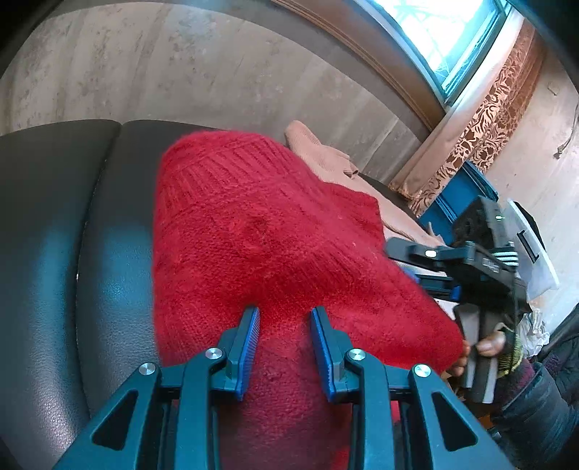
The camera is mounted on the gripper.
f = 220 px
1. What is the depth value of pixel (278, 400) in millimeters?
86 mm.
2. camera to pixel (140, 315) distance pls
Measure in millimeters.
145 mm.
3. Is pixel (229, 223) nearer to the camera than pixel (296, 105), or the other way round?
Pixel (229, 223).
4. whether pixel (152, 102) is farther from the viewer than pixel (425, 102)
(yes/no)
No.
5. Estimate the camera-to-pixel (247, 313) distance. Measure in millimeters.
105 mm.
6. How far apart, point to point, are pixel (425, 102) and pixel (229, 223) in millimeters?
846 mm.
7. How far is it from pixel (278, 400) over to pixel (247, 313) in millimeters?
46 mm.
